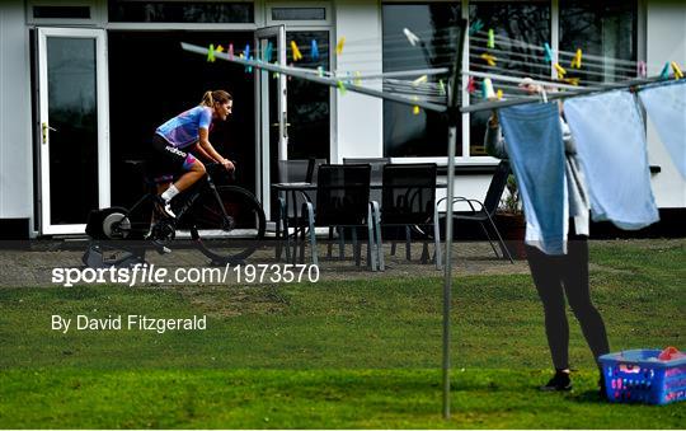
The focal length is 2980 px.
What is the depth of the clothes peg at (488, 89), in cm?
1546.9
